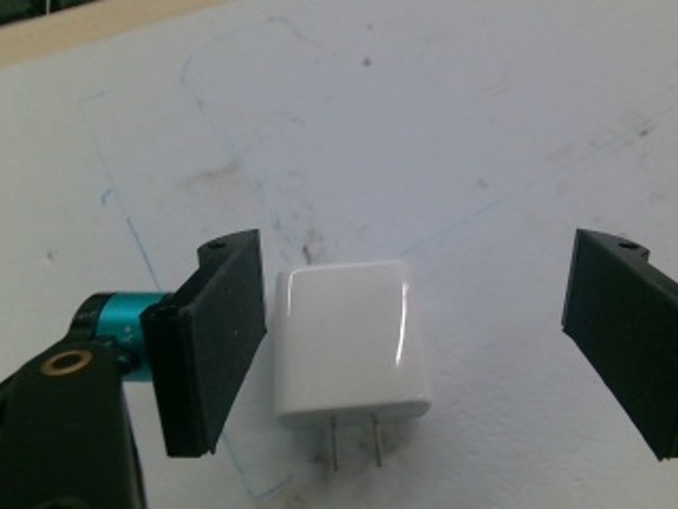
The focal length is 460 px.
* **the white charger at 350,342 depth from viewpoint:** 5.7 inches
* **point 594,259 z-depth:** 3.8 inches
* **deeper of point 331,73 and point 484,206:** point 331,73
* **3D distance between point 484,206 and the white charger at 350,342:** 3.8 inches
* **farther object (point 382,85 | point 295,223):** point 382,85
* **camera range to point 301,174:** 8.5 inches
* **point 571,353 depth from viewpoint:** 6.5 inches
